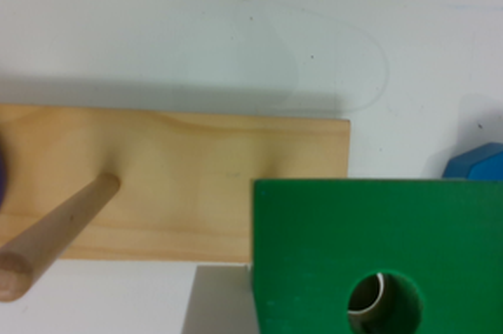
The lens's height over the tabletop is 13 inches.
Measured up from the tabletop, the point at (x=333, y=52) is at 0 inches.
